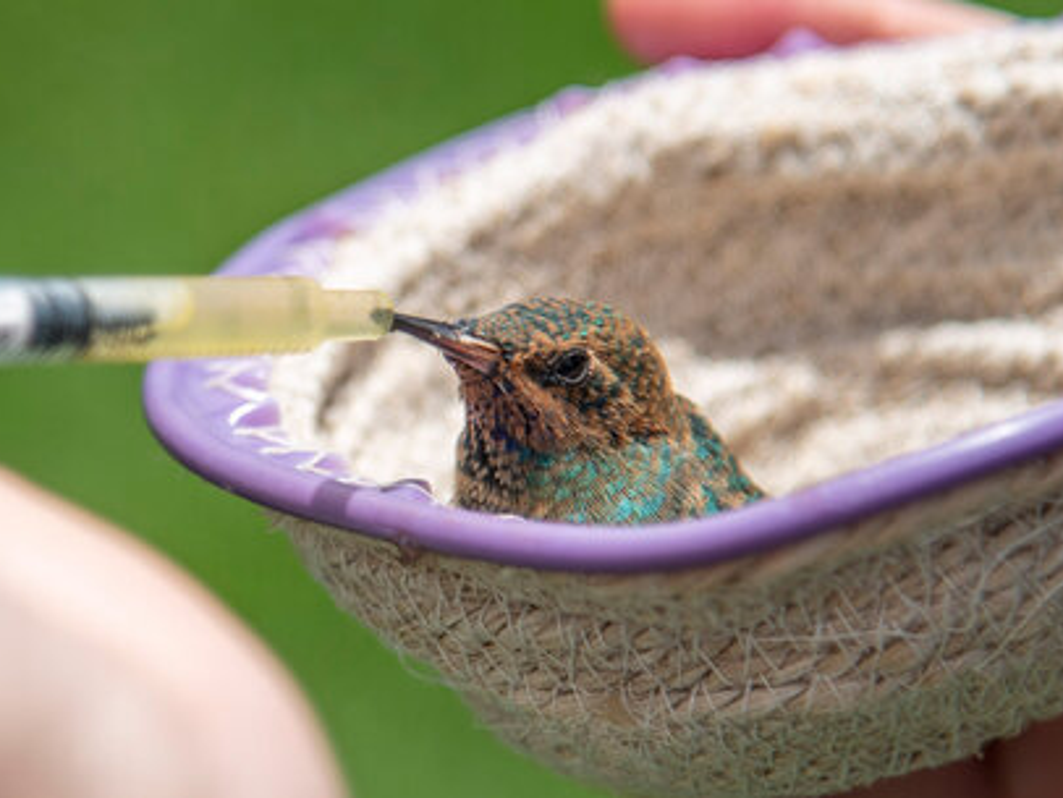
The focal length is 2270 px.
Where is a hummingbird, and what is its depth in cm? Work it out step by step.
Location: (577, 419)
Opposite edges: (394, 323), (744, 503)
Apparent size = √((744 - 394)² + (503 - 323)²) = 394 px
Actual size ≈ 3.4 cm
Depth = focal length × actual size / apparent size = 2270 × 3.4 / 394 = 19.6 cm
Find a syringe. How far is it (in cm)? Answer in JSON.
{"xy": [111, 320], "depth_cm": 15.8}
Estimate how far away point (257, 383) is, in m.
0.197
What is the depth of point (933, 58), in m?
0.239
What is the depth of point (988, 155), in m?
0.237
